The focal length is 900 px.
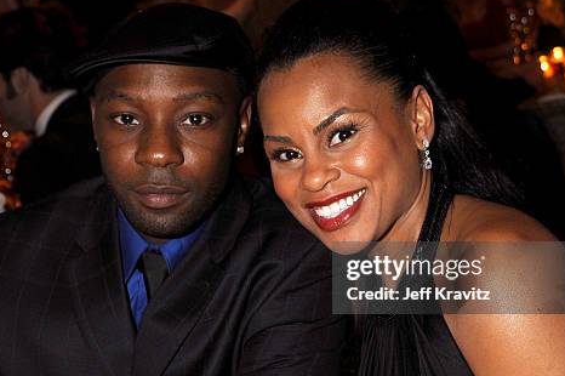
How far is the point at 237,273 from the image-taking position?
1.59 metres

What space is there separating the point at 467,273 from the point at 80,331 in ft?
2.31

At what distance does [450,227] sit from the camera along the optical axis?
1.43m

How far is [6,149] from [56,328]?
6.15 ft

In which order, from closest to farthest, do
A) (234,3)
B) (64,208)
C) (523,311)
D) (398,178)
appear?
1. (523,311)
2. (398,178)
3. (64,208)
4. (234,3)

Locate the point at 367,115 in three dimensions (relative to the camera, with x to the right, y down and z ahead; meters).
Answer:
(0.13, -0.11, 1.38)

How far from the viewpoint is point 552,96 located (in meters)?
3.89

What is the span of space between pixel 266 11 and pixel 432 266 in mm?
6199

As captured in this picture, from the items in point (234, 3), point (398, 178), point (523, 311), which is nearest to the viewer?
point (523, 311)

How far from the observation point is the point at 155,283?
5.54ft

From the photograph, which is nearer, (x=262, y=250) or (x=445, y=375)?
(x=445, y=375)

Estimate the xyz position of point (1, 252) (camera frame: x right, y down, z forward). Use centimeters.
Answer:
(-53, 12, 167)

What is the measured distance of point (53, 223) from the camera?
1.71 meters

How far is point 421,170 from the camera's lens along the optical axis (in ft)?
4.92

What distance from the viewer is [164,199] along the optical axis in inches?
62.5

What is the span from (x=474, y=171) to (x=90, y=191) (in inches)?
30.0

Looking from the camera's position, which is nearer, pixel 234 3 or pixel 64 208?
pixel 64 208

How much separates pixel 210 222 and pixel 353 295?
294 millimetres

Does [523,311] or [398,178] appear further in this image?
[398,178]

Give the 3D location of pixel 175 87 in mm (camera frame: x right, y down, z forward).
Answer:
(-189, -176, 1575)

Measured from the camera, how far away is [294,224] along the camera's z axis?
1653 millimetres

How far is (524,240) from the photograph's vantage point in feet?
4.16

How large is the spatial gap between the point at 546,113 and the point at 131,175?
9.12ft
